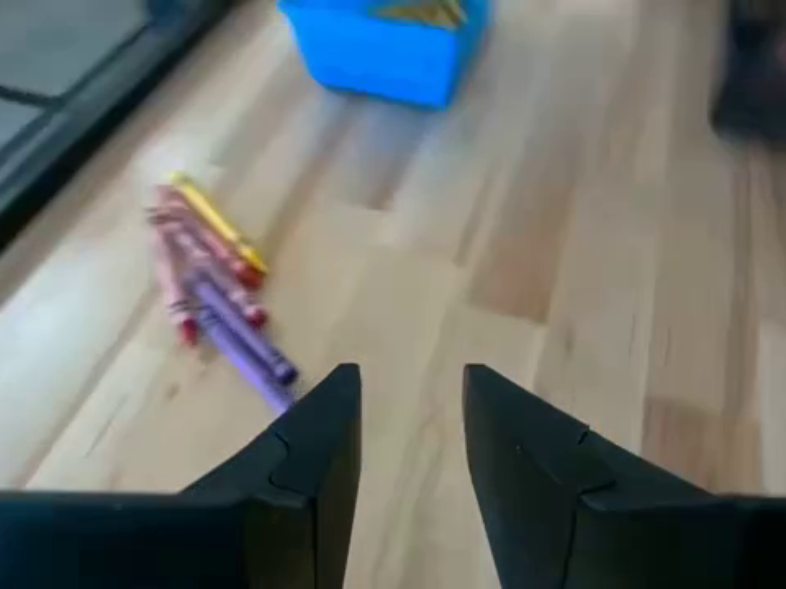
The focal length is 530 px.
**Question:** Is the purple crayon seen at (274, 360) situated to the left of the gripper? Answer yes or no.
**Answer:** yes

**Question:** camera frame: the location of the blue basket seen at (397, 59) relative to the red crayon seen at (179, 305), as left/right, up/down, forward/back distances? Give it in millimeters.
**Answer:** right by 106 / up by 140 / forward by 51

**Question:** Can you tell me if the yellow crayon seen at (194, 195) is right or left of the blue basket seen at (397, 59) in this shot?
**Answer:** left

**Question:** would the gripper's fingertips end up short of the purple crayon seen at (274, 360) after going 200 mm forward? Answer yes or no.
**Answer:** no

